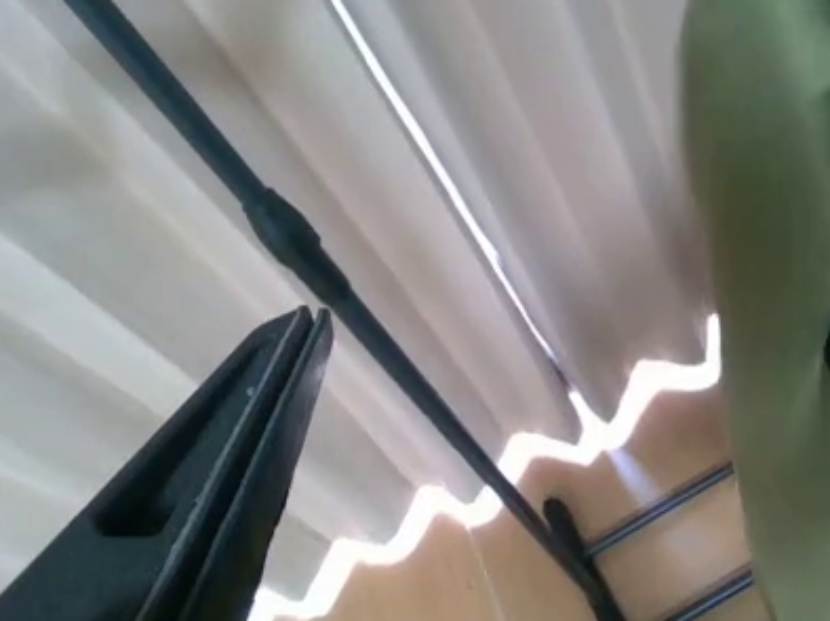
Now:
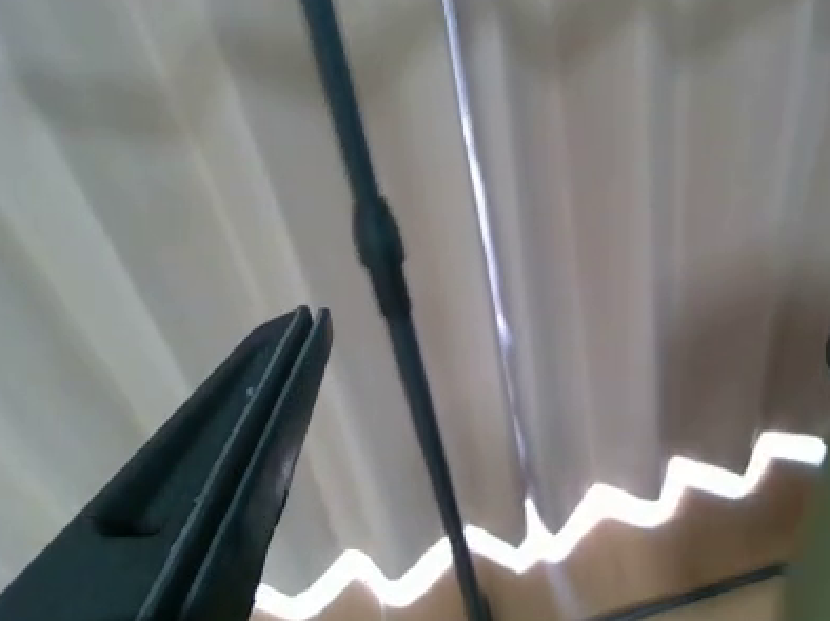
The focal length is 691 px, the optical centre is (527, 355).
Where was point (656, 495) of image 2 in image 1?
[702, 358]
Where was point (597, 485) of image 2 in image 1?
[640, 363]
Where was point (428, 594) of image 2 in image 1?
[506, 508]
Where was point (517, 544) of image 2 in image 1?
[575, 440]
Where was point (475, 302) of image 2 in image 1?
[449, 234]
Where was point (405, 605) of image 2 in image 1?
[488, 523]
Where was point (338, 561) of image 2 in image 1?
[415, 500]
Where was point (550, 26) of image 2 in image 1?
out of view
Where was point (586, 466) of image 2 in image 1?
[623, 350]
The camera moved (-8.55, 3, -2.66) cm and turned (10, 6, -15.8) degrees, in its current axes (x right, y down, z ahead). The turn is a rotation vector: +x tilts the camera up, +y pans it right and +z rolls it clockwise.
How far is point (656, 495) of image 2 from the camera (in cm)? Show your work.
Same point in image 1: (702, 358)
Lens distortion: small
Without the rotation = (702, 358) rotated by (-10, -6, 15.8) degrees = (606, 515)
Shift in x = 606 - 656 = -50 px
Pixels from centre = 606 - 527 = 79 px
Depth = (focal length * move right - pixels from centre * move ahead) / shift = (691 * (-8.55) - 79 * (-2.66)) / (-50) = (-5908.05 - (-210.14)) / (-50) = -5697.91 / (-50) = 114.0 cm
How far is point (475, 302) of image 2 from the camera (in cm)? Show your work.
Same point in image 1: (449, 234)
Lens distortion: small
Without the rotation = (449, 234) rotated by (-10, -6, 15.8) degrees = (397, 327)
Shift in x = 397 - 475 = -78 px
Pixels from centre = 397 - 527 = -130 px
Depth = (focal length * move right - pixels from centre * move ahead) / shift = (691 * (-8.55) - (-130) * (-2.66)) / (-78) = (-5908.05 - 345.8) / (-78) = -6253.85 / (-78) = 80.2 cm
